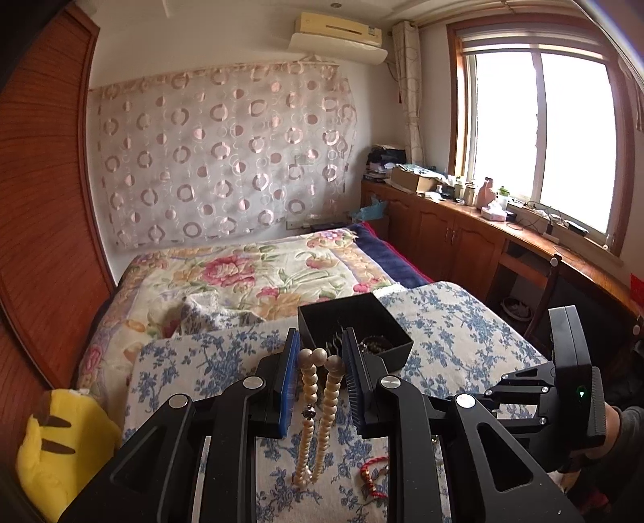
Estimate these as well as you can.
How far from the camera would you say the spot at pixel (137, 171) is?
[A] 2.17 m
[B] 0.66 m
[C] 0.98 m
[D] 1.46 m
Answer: D
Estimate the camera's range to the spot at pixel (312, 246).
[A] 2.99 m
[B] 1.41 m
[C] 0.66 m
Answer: B
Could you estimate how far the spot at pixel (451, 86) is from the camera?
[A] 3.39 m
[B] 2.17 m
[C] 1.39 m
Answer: C
